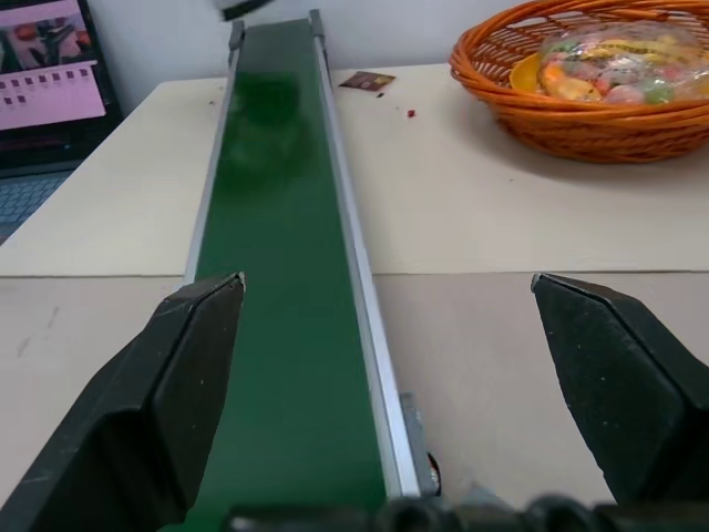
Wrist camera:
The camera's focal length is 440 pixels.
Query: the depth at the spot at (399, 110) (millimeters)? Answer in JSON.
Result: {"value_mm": 479}
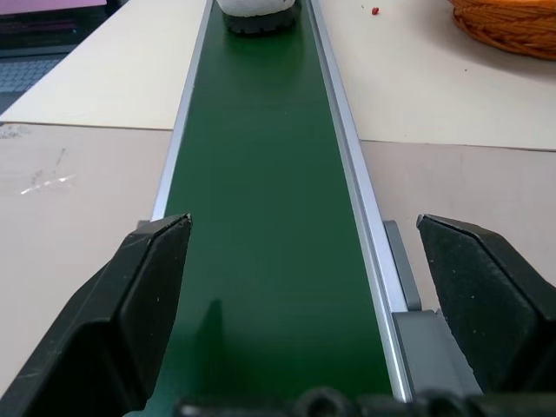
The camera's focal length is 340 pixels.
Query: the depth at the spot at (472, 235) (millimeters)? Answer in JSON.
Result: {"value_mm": 77}
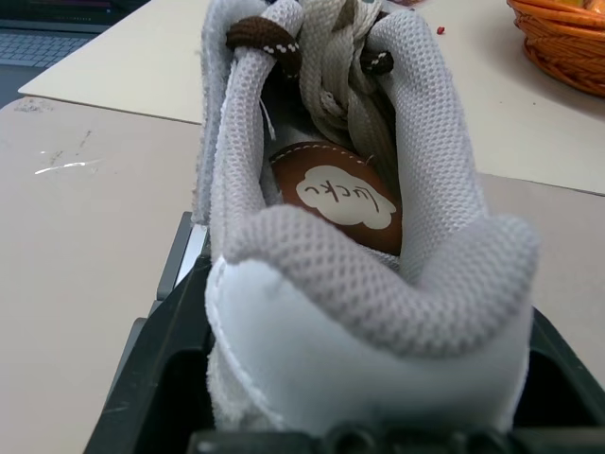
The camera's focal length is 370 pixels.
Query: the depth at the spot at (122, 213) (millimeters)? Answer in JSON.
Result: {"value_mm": 231}
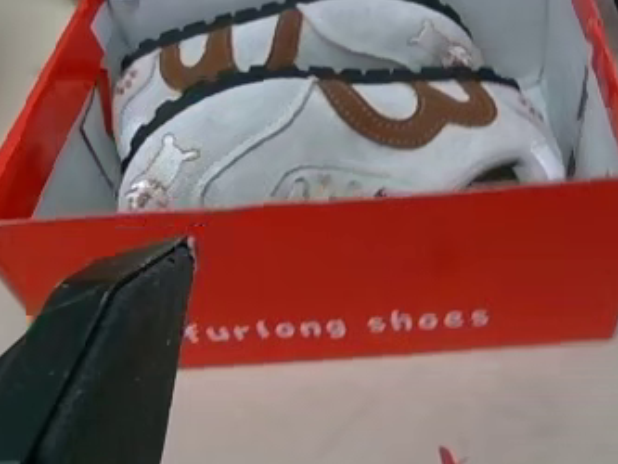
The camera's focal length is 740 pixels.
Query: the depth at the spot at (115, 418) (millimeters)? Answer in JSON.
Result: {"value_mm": 76}
